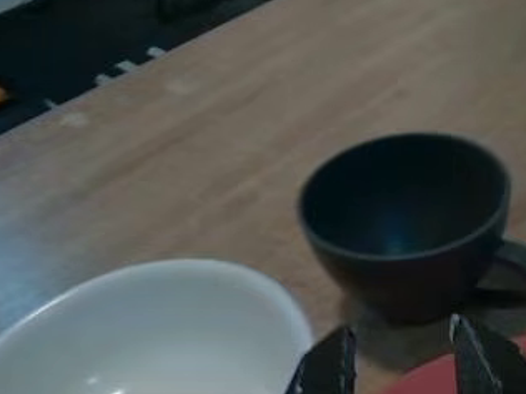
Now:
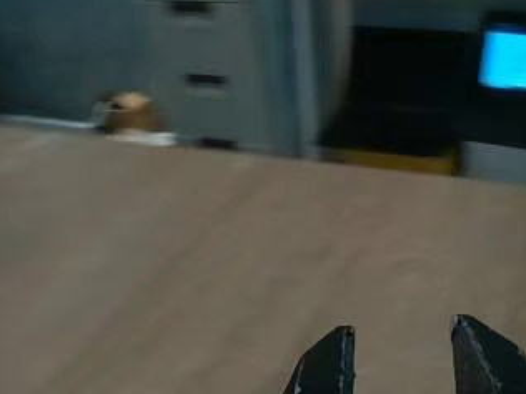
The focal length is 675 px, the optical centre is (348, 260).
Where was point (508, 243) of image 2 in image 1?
out of view
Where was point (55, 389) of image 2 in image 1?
out of view
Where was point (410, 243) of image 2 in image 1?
out of view
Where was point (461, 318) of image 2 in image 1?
on the gripper
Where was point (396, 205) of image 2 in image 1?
out of view
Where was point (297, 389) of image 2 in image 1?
on the gripper
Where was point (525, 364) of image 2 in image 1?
on the gripper
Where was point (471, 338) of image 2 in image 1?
on the gripper
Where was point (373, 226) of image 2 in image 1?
out of view
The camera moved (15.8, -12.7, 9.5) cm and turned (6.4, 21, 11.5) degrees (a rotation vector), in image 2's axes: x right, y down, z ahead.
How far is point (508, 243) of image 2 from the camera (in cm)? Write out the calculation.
Same point in image 1: out of view, so can't triangulate
Depth ≈ 45.2 cm
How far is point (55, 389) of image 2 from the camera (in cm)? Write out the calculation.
Same point in image 1: out of view, so can't triangulate
Depth ≈ 38.0 cm
